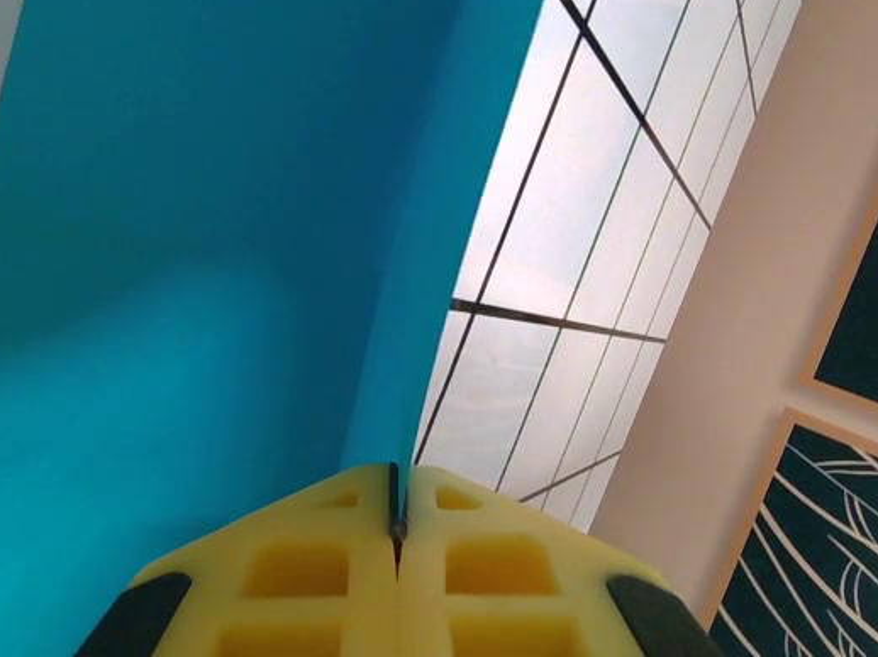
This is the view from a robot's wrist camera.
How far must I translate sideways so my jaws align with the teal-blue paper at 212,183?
left: 0.033 m
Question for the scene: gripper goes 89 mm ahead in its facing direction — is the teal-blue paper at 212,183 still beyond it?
no
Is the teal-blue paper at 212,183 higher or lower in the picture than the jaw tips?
higher
